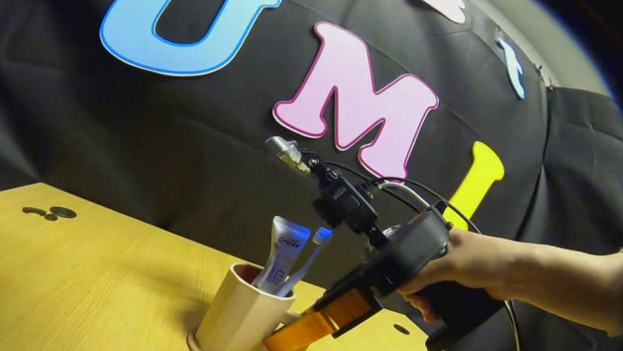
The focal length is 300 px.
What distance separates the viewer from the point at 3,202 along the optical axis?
28.9cm

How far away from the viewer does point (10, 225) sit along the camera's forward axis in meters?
0.248

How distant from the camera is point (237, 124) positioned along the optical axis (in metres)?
0.565

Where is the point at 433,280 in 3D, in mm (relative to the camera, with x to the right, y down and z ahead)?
(114, 92, 233)

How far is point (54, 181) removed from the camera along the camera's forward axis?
1.519ft

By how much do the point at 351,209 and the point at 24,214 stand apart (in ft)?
1.541

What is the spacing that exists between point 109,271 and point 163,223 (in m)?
0.290

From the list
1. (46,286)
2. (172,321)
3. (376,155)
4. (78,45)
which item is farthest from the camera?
(376,155)

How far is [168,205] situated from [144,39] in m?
0.401

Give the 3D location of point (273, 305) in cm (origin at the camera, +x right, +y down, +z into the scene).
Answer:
(-2.9, 13.5, 25.0)

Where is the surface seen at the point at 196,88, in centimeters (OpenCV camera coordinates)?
(-20.0, -19.5, 52.1)

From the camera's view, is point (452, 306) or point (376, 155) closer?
point (452, 306)

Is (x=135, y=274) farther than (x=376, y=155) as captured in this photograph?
No

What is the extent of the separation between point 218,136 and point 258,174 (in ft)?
0.392

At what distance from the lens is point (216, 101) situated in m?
0.540

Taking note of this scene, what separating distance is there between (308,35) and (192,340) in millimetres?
654

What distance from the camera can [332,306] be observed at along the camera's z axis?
0.238 meters

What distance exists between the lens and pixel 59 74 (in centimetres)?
40.6

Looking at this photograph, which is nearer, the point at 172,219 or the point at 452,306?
the point at 452,306

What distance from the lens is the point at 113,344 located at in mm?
178

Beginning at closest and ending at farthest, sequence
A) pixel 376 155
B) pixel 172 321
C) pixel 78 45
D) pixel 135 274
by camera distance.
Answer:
pixel 172 321
pixel 135 274
pixel 78 45
pixel 376 155

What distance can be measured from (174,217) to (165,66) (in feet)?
1.190

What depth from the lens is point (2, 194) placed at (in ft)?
1.028
